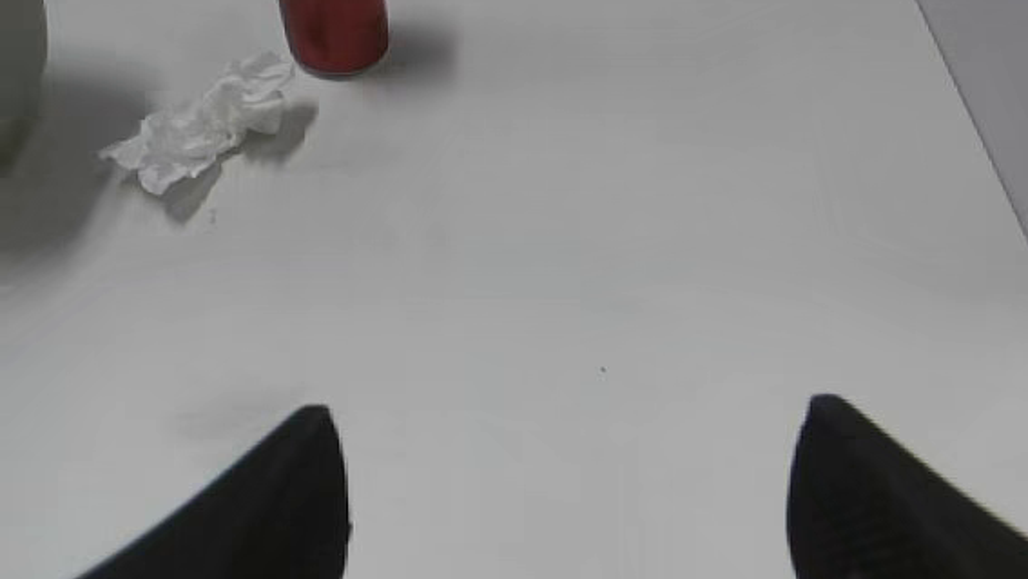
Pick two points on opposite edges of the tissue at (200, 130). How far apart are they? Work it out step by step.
Actual span ≈ 8.5 cm
Opposite edges: (136, 171), (293, 73)
Apparent span = √((293 − 136)² + (171 − 73)²) = 185 px
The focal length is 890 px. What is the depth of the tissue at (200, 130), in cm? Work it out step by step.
Distance = focal length × actual span / apparent span = 890 × 8.5 / 185 = 40.9 cm
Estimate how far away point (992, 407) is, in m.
0.381
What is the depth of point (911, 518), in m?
0.088
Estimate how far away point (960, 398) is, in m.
0.383
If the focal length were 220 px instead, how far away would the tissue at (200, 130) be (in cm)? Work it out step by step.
Distance = focal length × actual span / apparent span = 220 × 8.5 / 185 = 10.1 cm
